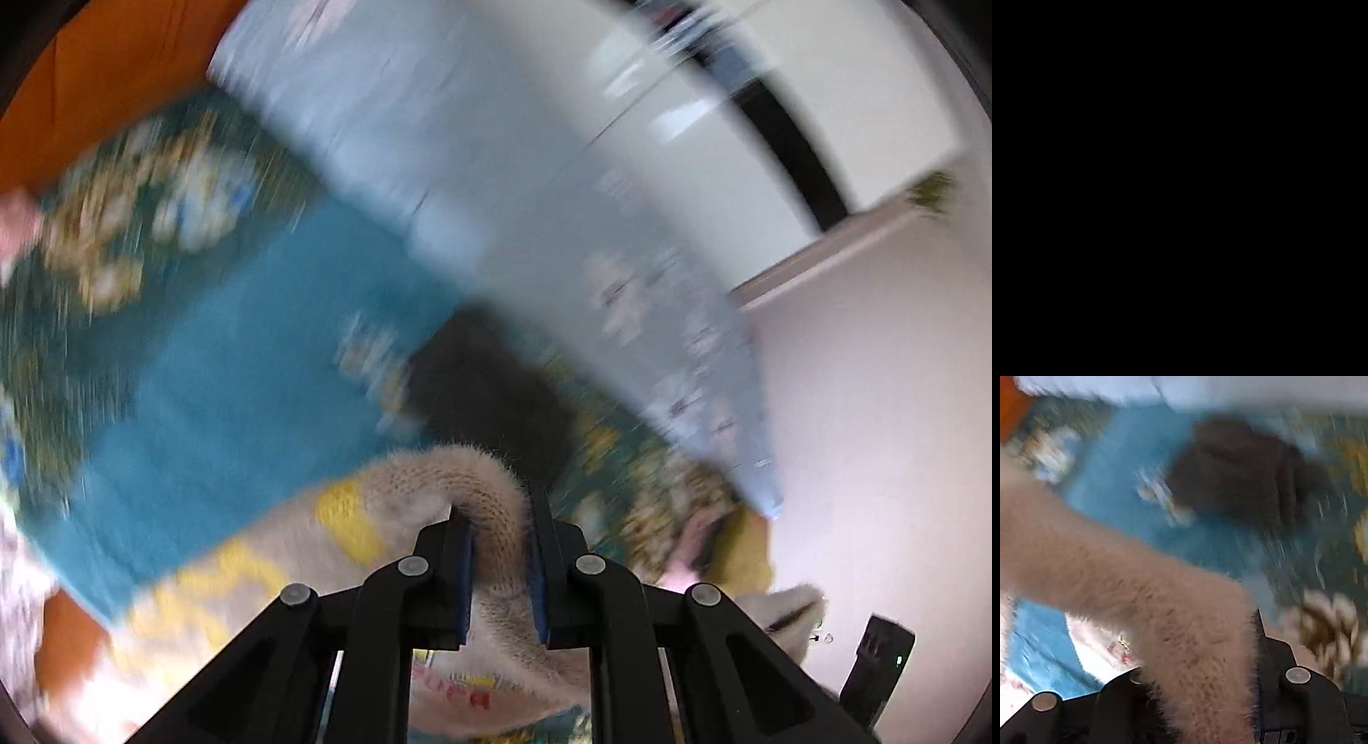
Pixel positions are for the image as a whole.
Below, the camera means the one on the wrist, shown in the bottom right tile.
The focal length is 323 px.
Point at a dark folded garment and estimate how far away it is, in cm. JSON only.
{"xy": [1241, 475], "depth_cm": 49.8}
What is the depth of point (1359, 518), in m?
0.488
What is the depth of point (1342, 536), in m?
0.482
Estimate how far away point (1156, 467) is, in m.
0.624
